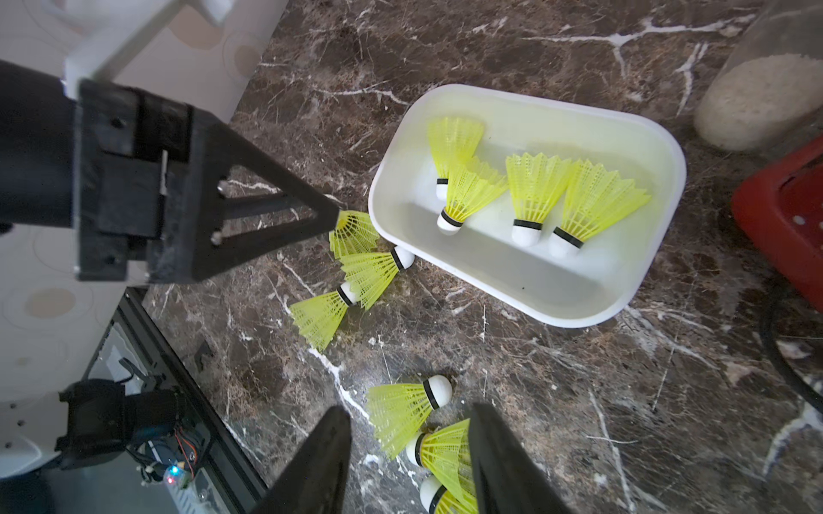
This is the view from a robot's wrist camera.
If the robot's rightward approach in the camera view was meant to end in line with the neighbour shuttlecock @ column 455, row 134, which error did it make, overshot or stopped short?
stopped short
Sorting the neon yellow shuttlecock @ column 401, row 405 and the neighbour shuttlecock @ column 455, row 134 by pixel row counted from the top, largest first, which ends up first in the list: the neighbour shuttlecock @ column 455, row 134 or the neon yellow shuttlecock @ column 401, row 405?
the neon yellow shuttlecock
